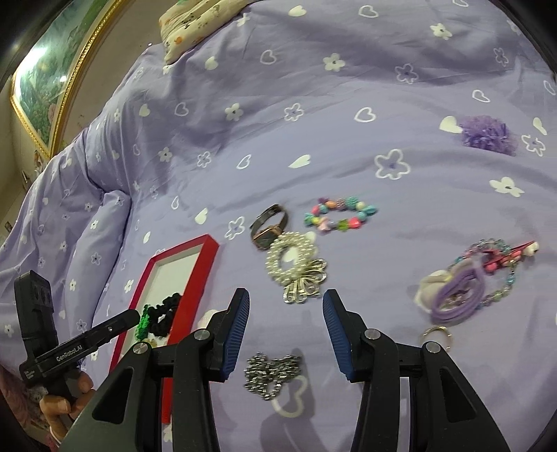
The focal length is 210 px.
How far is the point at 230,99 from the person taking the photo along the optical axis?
0.40m

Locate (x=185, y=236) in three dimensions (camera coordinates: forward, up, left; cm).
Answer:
(42.9, 0.5, 21.0)

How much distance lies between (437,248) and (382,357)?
5.22 inches

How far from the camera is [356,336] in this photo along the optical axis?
78 millimetres

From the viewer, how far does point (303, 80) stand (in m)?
0.35

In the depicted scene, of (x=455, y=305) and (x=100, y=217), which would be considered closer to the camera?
(x=455, y=305)

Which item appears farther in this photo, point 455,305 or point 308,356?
point 308,356

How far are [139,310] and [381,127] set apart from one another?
0.55 m

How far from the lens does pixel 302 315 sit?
0.605ft

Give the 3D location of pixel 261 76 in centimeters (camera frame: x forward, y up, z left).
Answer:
(36.8, 35.3, 4.7)

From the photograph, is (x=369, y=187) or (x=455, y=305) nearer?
(x=455, y=305)

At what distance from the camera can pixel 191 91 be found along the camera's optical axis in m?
0.40

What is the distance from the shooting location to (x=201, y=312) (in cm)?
25.7

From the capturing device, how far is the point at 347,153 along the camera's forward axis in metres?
0.27

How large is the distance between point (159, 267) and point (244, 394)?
366 mm

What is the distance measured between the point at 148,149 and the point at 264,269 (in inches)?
20.87

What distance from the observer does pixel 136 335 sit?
28.4 centimetres

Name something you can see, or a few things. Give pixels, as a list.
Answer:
- thin metal ring (437,335)
- frilly purple tuft (487,134)
